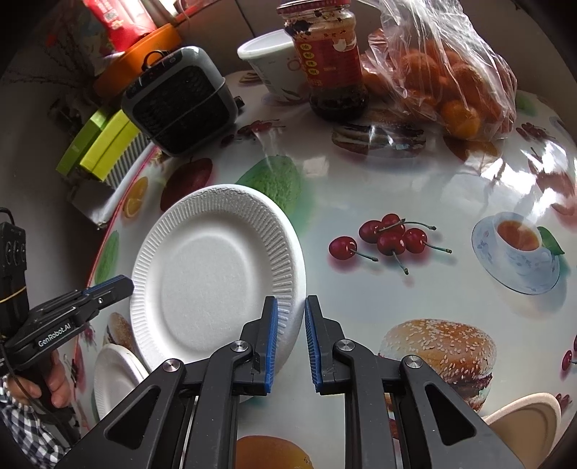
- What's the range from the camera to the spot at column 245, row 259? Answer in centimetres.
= 15.8
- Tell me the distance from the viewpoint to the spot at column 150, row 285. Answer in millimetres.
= 178
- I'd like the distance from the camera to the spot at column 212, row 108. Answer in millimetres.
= 215
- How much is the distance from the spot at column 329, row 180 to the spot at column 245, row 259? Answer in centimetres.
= 9.3
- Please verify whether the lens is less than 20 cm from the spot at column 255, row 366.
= Yep
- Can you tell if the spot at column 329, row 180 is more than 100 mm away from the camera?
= Yep
